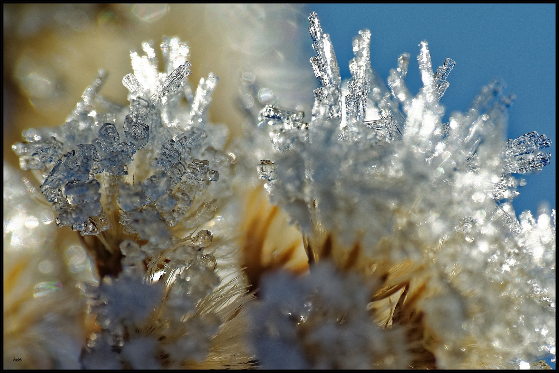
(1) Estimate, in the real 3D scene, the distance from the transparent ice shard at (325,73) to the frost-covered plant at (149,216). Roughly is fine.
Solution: 11 mm
